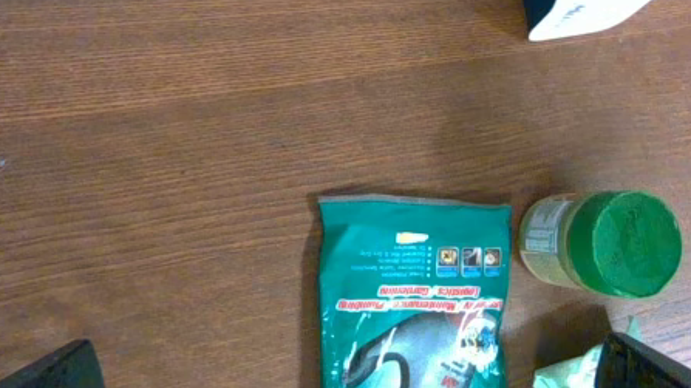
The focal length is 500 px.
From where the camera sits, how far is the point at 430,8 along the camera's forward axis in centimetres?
37.3

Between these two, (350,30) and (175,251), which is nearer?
(175,251)

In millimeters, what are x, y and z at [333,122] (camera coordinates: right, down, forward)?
(-9, -50, 351)

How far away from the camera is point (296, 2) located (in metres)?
0.350

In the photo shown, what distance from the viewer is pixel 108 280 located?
31.4 centimetres

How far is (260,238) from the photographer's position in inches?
13.24

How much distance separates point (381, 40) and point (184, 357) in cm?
25.4

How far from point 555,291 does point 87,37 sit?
375 mm

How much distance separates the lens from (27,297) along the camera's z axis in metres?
0.304

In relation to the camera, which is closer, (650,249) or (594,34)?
(650,249)

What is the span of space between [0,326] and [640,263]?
387 millimetres

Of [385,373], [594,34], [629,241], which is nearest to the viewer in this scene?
[629,241]

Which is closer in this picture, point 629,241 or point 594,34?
point 629,241

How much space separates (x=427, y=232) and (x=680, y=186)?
0.240m

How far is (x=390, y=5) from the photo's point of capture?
0.365m

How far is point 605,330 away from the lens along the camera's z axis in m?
0.391

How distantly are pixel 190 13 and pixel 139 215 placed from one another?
13.8cm

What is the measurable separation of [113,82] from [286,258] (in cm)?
15.9

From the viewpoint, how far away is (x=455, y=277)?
0.343 meters

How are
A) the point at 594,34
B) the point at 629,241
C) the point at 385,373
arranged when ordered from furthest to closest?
the point at 594,34 > the point at 385,373 > the point at 629,241

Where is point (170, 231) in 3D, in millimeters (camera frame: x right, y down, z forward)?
(-112, 24, 324)

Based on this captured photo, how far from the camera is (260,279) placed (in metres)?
0.335

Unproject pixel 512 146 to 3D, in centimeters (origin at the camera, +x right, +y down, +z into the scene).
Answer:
(12.8, -3.7, 38.1)
